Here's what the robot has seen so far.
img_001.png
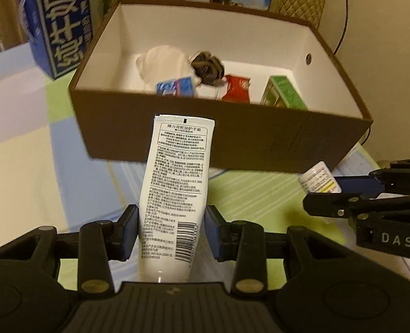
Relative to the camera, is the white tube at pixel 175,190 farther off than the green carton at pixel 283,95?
no
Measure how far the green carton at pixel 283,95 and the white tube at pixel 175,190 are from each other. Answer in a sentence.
Between the green carton at pixel 283,95 and the white tube at pixel 175,190, the distance is 26.2 centimeters.
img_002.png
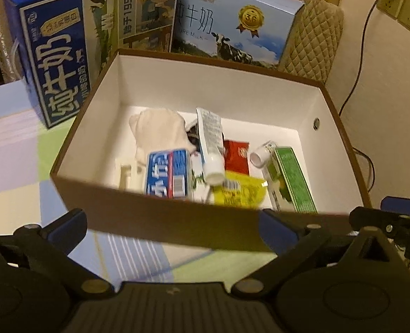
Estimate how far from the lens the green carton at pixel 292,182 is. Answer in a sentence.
The estimated depth of the green carton at pixel 292,182 from the camera is 33.6 centimeters.
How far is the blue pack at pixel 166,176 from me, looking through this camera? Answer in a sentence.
Seen from the camera, the blue pack at pixel 166,176 lies at a depth of 30.9 centimeters.
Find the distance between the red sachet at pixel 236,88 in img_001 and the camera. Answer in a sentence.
The depth of the red sachet at pixel 236,88 in img_001 is 40.3 centimeters.
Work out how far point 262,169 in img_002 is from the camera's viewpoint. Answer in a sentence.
The camera sees point 262,169 in img_002 at a depth of 39.8 centimeters.
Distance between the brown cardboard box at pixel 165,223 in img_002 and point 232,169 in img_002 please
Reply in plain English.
Straight-line distance, the brown cardboard box at pixel 165,223 in img_002 to point 232,169 in img_002: 16.3 centimeters.
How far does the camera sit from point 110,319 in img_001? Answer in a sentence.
The photo places point 110,319 in img_001 at a depth of 4.8 centimeters.
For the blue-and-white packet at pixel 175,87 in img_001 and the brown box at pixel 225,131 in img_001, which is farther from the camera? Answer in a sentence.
Checking the blue-and-white packet at pixel 175,87 in img_001 against the brown box at pixel 225,131 in img_001, the farther from the camera turns out to be the blue-and-white packet.
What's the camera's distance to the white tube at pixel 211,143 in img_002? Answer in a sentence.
The camera is separated from the white tube at pixel 211,143 in img_002 by 36.3 centimeters.
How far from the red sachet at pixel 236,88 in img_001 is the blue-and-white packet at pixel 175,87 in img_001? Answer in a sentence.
The 3D distance between the blue-and-white packet at pixel 175,87 in img_001 and the red sachet at pixel 236,88 in img_001 comes to 11.5 centimeters.
